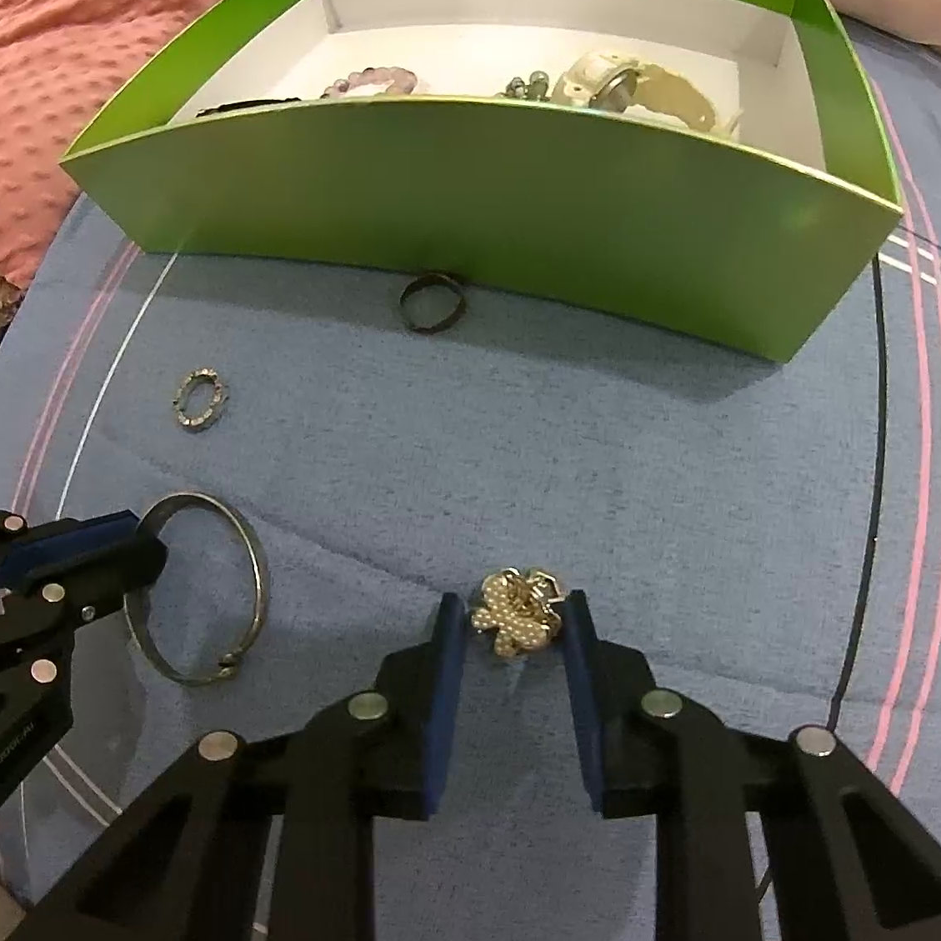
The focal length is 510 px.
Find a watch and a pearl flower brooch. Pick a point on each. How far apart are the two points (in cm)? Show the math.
Watch: at (609, 86), depth ≈ 13.6 cm
Pearl flower brooch: at (518, 619), depth ≈ 12.0 cm
Gap across the image ≈ 17.1 cm
Depth gap = 13.6 - 12.0 = 1.6 cm
Total distance = sqrt(gap across the image^2 + depth gap^2) = sqrt(17.1^2 + 1.6^2) = 17.2 cm
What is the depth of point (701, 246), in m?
0.108
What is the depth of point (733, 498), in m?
0.135
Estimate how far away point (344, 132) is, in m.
0.099
